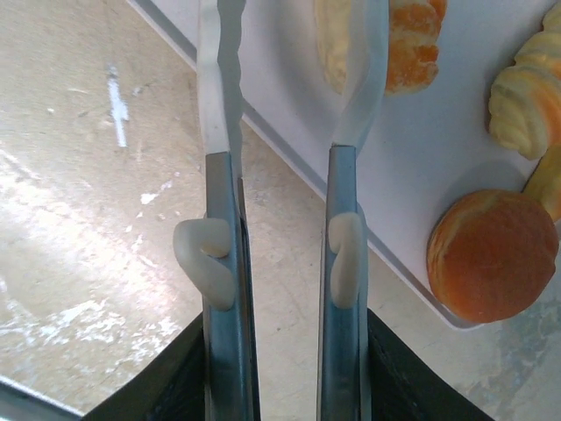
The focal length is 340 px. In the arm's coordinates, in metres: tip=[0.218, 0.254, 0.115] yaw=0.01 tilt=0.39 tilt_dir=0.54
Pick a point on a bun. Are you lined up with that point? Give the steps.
Bun: pixel (491, 254)
Spot straight below the gripper: (285, 325)
Error right in the image ≈ 0.160 m
Error up in the image ≈ -0.033 m, after correcting for the viewing angle (in raw pixels, the point is above the landing spot)
Image right, in the arm's axes = (cos(yaw), sin(yaw)) = (cos(0.01), sin(0.01)) = (1.000, 0.010)
Image up, in the arm's axes = (-sin(yaw), cos(yaw)) = (-0.010, 1.000)
Move = error right × image right + error up × image up = 0.160 × (1.000, 0.010) + (-0.033) × (-0.010, 1.000) = (0.160, -0.031) m
New position = tip + move = (0.218, 0.254) + (0.160, -0.031) = (0.378, 0.223) m
Length of the move = √(0.160² + (-0.031)²) = 0.163 m
Lined up (within 0.02 m)? 0.163 ≥ 0.02, so no
